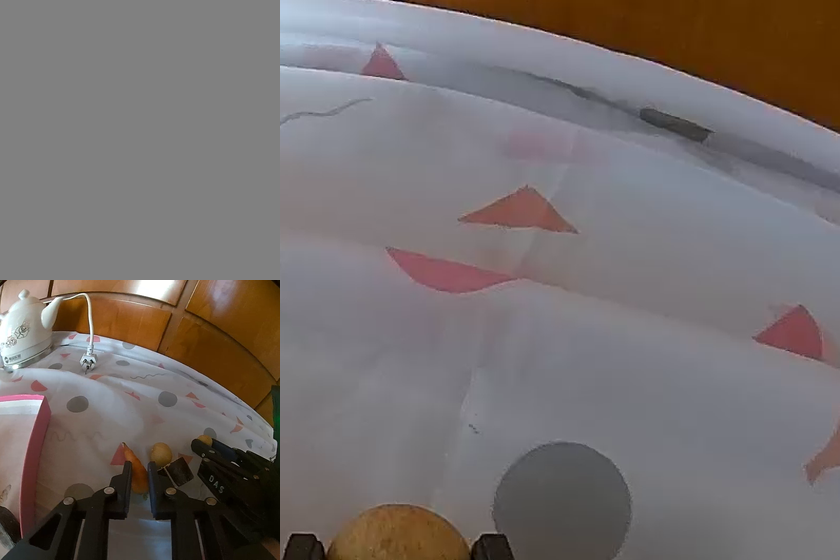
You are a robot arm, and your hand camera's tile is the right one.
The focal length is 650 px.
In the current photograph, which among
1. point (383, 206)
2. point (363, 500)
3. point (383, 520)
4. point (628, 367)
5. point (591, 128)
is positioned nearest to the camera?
point (383, 520)

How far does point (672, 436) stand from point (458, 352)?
2.09 inches

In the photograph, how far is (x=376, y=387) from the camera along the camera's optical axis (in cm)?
14.2

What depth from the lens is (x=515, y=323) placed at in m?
0.14

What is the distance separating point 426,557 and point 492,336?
55mm

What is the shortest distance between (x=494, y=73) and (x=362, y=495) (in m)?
0.18

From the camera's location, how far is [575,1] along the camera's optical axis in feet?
0.83

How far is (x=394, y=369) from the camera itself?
0.14 m

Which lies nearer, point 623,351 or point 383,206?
point 623,351

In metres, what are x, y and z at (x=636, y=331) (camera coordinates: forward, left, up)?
(0.144, -0.017, -0.011)

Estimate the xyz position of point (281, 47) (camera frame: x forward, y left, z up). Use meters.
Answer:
(0.246, 0.111, 0.102)

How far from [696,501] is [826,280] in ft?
0.35

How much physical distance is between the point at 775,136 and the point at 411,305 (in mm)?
177

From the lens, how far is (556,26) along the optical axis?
26.1 centimetres

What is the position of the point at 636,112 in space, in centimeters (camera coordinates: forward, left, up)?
(25.9, -3.3, 6.8)

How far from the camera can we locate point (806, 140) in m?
0.25

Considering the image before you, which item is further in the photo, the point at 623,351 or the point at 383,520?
the point at 623,351

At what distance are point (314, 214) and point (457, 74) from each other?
0.316 feet

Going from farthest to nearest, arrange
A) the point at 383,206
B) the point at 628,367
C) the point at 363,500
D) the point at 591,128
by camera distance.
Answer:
the point at 591,128 → the point at 383,206 → the point at 628,367 → the point at 363,500

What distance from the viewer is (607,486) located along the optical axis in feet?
0.46

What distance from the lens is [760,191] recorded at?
9.26 inches

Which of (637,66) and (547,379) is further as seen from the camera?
(637,66)

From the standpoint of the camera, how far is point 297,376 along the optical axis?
140 mm
